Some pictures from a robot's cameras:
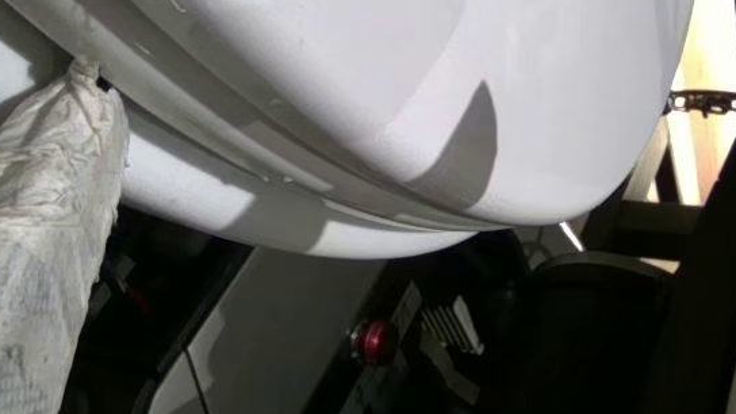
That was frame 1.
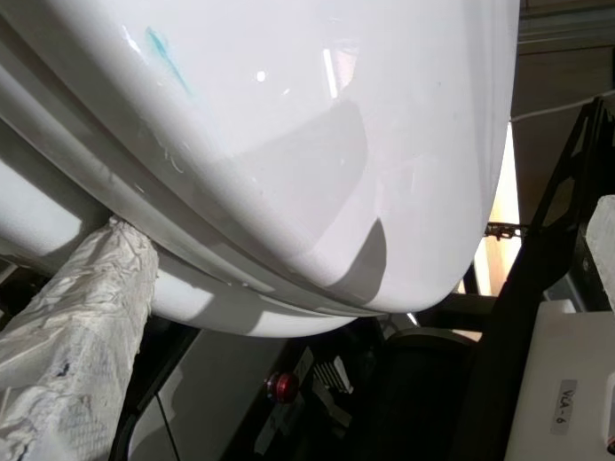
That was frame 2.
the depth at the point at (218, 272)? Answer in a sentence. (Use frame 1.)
The point at (218, 272) has a depth from the camera of 15.9 inches.
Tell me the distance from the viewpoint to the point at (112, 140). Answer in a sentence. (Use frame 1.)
Seen from the camera, the point at (112, 140) lies at a depth of 4.6 inches.
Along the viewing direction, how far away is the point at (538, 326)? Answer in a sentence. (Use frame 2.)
The point at (538, 326) appears at a camera distance of 15.7 inches.
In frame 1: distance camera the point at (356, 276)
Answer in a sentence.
Along the camera's viewing axis, the point at (356, 276) is 18.9 inches out.
